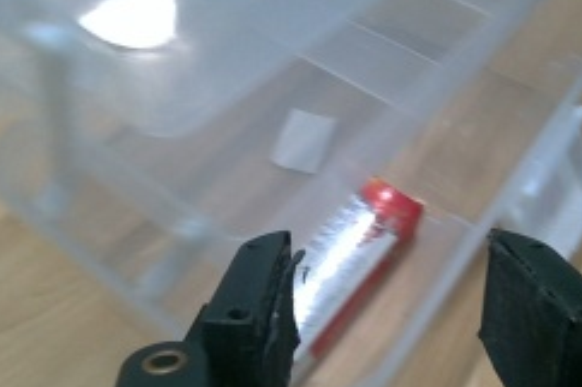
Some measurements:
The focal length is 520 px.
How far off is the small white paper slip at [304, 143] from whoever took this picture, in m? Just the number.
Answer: 0.357
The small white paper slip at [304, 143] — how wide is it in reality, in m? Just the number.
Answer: 0.035
